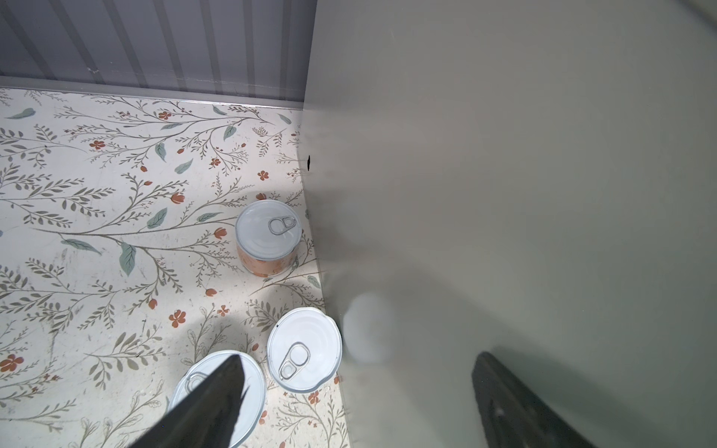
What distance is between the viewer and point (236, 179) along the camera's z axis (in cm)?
38.2

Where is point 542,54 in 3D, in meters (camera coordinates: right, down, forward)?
(0.051, -0.044, 0.069)

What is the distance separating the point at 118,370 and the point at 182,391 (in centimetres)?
9.8

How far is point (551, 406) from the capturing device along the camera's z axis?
7.3 centimetres

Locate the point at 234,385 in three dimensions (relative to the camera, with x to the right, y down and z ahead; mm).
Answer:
(-43, 53, 87)

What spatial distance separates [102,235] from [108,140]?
139 millimetres

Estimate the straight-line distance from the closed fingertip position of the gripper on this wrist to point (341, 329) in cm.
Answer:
19.0

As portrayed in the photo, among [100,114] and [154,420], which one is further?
[100,114]

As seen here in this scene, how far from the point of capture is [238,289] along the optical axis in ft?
1.033

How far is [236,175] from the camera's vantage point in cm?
38.4

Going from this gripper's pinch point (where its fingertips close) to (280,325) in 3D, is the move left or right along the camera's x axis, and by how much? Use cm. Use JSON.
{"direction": "left", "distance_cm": 8.0}

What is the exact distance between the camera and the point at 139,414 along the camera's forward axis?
0.240m

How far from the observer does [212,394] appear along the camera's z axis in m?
0.074

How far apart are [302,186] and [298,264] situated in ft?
0.414

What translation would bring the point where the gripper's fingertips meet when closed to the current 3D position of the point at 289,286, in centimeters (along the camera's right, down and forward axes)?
(-9.2, 2.7, 24.2)

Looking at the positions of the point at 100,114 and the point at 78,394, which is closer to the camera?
the point at 78,394

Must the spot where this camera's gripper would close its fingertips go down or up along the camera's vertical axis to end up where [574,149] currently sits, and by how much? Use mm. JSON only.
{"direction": "up", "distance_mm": 69}

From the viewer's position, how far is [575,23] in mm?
62

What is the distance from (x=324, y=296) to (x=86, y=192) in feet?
1.046

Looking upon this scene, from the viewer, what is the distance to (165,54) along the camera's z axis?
0.398 m

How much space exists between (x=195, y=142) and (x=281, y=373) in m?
0.343

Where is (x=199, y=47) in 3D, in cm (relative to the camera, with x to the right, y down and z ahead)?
(-25.5, -26.4, 40.2)

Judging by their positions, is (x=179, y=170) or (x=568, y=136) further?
(x=179, y=170)

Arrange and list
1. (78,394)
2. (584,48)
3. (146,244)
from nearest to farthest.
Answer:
(584,48) < (78,394) < (146,244)

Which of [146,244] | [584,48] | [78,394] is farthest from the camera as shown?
[146,244]

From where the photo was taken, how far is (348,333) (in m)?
0.254

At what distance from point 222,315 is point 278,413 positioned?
4.75 inches
